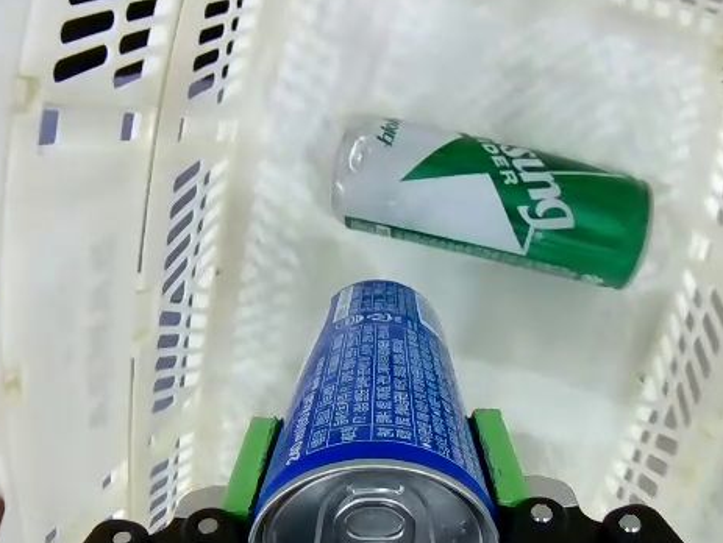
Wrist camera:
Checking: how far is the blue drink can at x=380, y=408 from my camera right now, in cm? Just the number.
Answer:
12.0
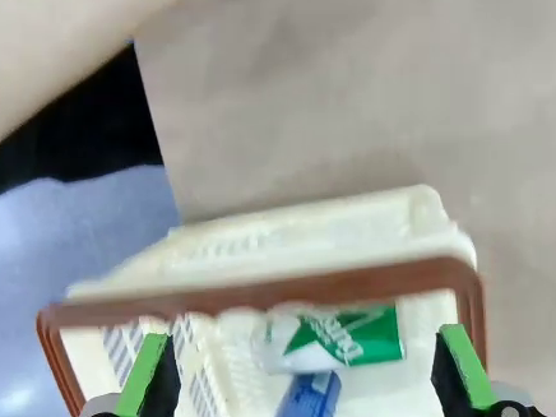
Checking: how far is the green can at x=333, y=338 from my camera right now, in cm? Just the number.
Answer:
37.7
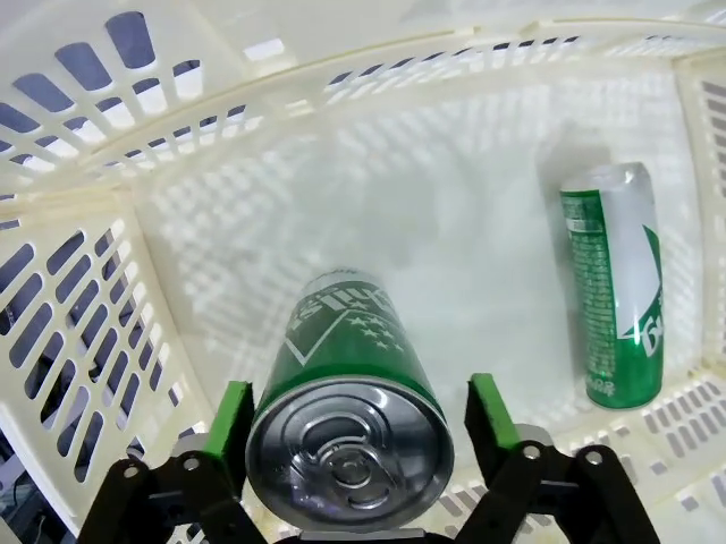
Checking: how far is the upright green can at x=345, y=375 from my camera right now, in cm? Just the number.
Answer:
9.4
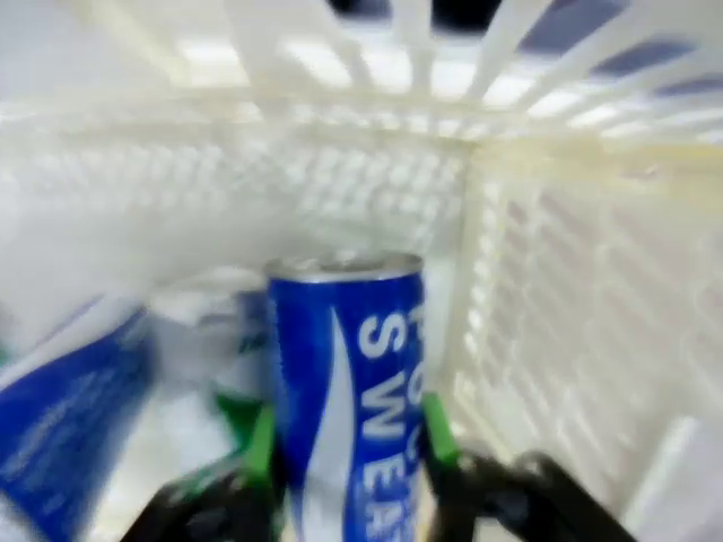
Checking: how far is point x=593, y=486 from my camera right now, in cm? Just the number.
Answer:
9.7
